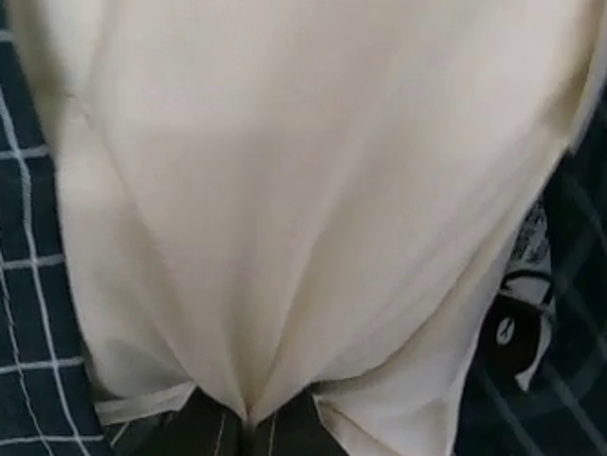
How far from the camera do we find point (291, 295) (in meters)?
0.13

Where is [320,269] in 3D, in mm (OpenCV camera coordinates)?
(3, 8, 137)

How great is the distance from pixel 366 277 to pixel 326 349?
0.056 feet

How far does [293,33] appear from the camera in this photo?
14.7 centimetres

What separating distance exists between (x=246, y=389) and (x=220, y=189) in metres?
0.04

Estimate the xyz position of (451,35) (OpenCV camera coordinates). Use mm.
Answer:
(30, -39, 151)

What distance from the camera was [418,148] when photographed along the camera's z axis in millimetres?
149

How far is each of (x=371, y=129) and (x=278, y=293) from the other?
3.9 cm

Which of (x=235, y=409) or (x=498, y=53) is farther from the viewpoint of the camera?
(x=498, y=53)

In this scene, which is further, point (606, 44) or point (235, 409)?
point (606, 44)

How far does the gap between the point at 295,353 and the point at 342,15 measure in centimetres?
6.8

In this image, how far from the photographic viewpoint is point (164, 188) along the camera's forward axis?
0.472 feet

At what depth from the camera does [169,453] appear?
0.09 m

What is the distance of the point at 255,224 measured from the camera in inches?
5.47

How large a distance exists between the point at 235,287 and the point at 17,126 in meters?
0.06

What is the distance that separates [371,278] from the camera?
0.466 ft

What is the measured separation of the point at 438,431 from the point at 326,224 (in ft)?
0.20

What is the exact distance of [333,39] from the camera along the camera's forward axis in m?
0.15

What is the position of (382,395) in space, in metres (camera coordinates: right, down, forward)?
(0.018, 0.037, 0.160)

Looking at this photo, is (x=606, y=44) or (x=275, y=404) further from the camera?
(x=606, y=44)

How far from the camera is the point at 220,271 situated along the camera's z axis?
13.3 cm
